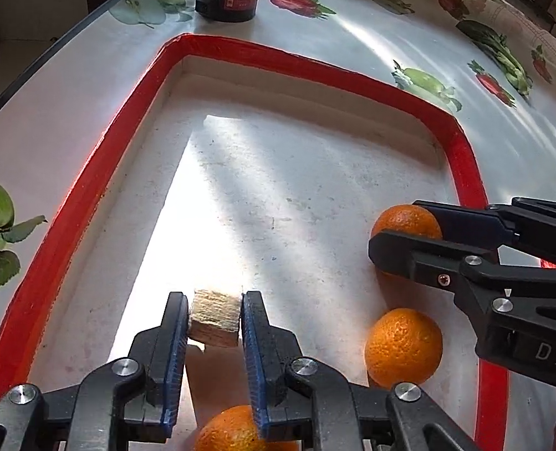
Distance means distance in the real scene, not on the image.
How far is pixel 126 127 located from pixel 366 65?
0.226m

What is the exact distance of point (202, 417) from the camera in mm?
115

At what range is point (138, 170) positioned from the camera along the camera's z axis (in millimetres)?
163

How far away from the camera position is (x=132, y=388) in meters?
0.071

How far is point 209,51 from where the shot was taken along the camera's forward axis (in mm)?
200

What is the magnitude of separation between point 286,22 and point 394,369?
0.308 m

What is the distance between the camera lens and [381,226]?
0.159 metres

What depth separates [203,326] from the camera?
0.110 meters

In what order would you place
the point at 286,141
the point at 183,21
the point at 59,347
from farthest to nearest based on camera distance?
the point at 183,21 → the point at 286,141 → the point at 59,347

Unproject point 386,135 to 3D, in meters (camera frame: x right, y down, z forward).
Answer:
(0.078, -0.061, 0.227)

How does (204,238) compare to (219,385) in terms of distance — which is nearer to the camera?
(219,385)

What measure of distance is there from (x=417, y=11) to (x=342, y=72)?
1.256 feet

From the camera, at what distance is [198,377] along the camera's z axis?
0.122 metres

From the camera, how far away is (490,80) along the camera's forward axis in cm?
36.6

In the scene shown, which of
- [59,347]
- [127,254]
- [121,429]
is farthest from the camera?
[127,254]

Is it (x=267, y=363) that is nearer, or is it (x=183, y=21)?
(x=267, y=363)

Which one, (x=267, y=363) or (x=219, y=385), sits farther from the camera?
(x=219, y=385)

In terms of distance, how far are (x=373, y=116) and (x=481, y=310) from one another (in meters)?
0.167

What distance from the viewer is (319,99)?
22.0cm

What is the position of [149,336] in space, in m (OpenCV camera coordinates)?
(-0.037, 0.033, 0.093)

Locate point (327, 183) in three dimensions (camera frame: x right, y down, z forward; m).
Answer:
(0.028, -0.023, 0.189)

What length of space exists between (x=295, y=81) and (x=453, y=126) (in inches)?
4.63
